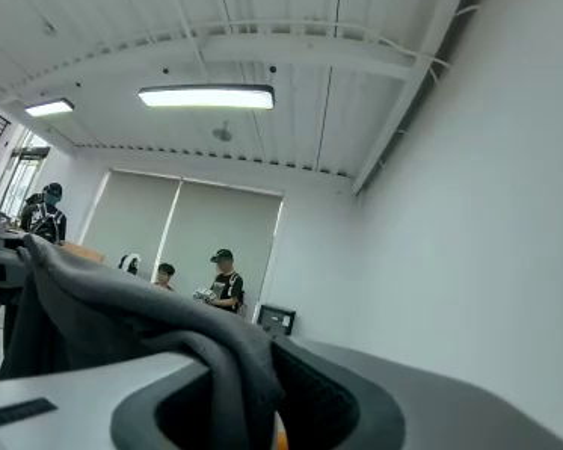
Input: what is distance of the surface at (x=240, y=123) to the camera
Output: 238 cm.
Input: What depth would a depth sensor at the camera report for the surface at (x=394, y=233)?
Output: The depth is 175 cm.
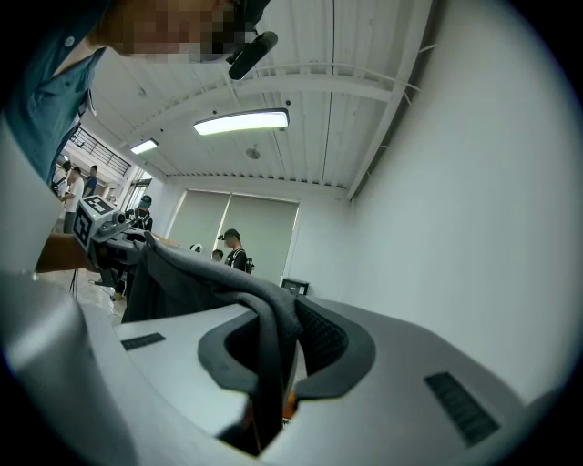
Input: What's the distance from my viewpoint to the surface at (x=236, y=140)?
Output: Depth: 186 cm.
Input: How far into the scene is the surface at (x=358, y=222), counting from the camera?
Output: 216 cm or so.
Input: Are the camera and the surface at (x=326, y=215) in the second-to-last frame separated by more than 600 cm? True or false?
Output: false
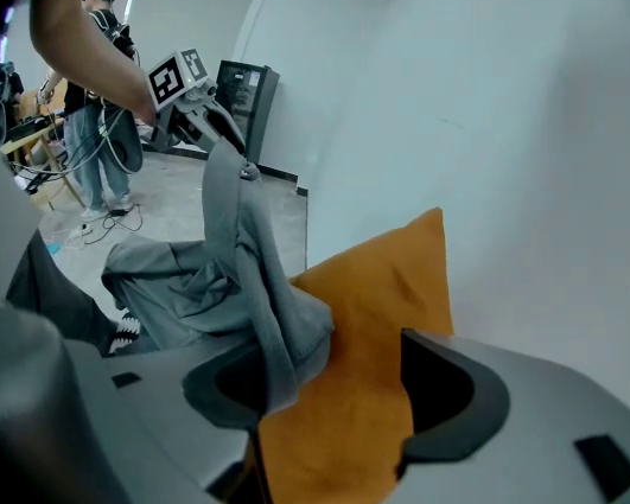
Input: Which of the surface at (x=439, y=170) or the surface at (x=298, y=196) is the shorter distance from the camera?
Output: The surface at (x=439, y=170) is the nearer one.
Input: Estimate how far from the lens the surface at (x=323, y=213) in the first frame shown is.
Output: It's roughly 304 cm from the lens.
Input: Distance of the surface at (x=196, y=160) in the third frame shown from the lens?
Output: Close to 184 cm.
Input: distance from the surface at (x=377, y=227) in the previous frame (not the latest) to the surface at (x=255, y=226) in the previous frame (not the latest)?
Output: Approximately 225 cm.
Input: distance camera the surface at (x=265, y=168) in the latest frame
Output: The depth is 194 cm.
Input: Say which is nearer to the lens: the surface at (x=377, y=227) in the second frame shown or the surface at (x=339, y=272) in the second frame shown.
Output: The surface at (x=377, y=227) in the second frame shown is nearer.
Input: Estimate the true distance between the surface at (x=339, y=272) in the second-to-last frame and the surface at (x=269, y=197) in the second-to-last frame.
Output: Close to 205 cm.
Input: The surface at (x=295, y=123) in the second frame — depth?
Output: About 143 cm.
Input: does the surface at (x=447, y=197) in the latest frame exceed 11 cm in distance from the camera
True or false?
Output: true
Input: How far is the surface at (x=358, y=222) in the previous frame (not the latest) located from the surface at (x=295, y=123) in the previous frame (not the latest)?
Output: It comes to 176 cm.
